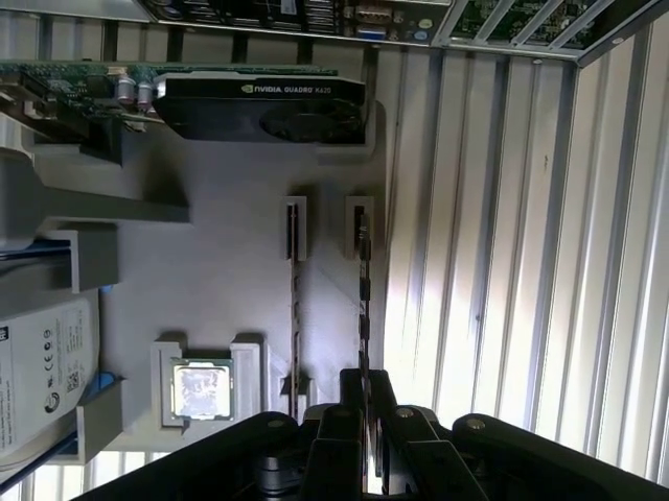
| range the spot at (530, 483) to the graphics card at pixel (261, 99) | 15.6 cm |
| more distant: the spot at (14, 89) or the spot at (211, 418) | the spot at (211, 418) |
| the hard drive z-depth | 19.8 cm |
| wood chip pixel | not in this picture |
